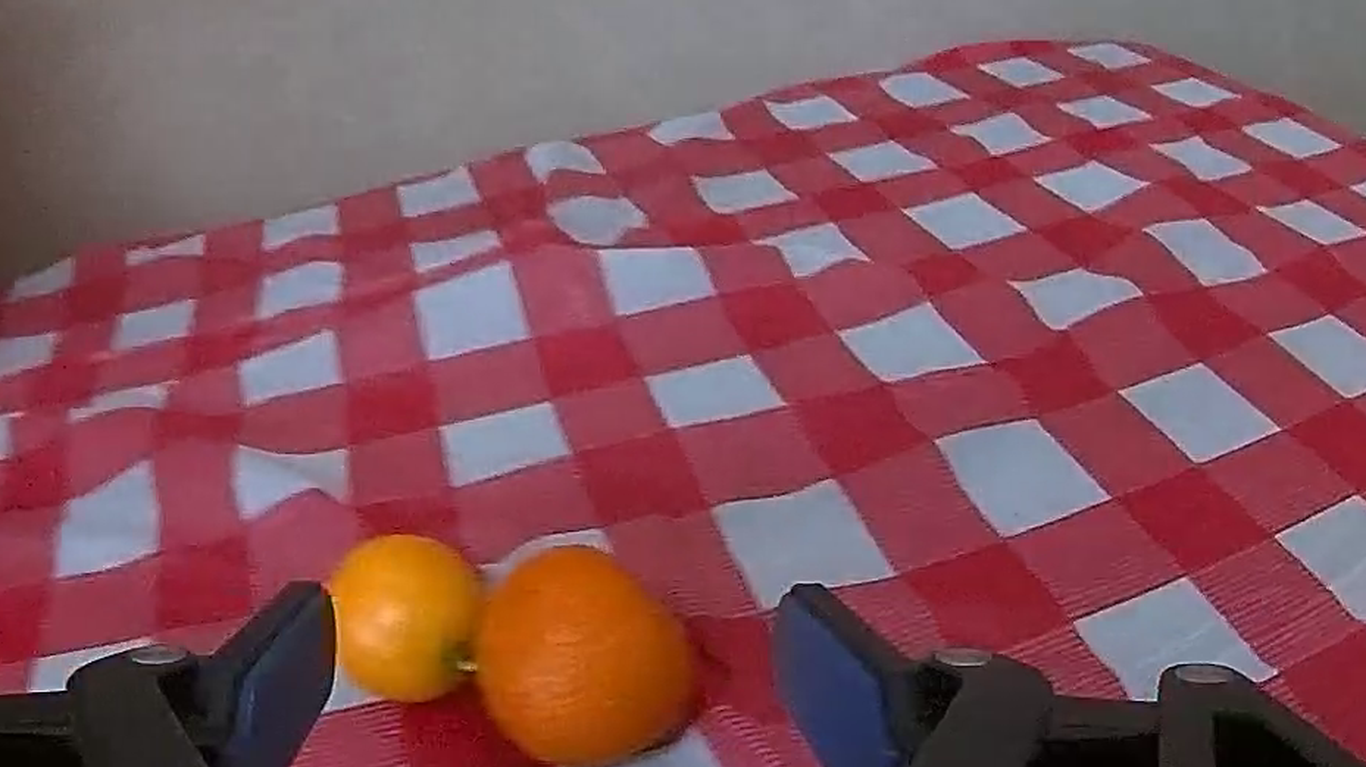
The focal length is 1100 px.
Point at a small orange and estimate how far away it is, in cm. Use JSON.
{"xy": [584, 669], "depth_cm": 17.1}
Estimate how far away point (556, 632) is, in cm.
17.4
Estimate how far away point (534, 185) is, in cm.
41.7
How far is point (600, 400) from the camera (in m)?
0.29
